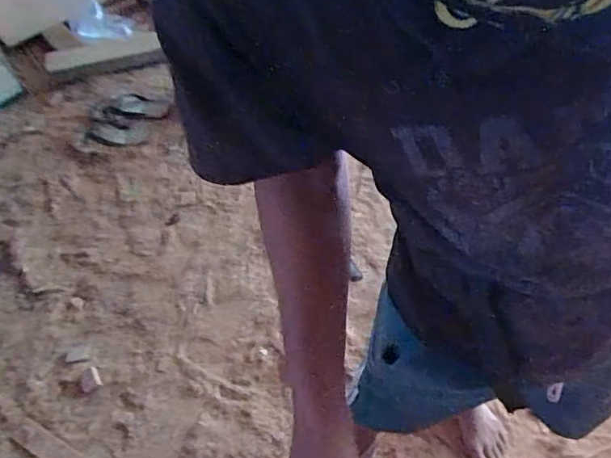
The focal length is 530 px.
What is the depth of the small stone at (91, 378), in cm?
130.4
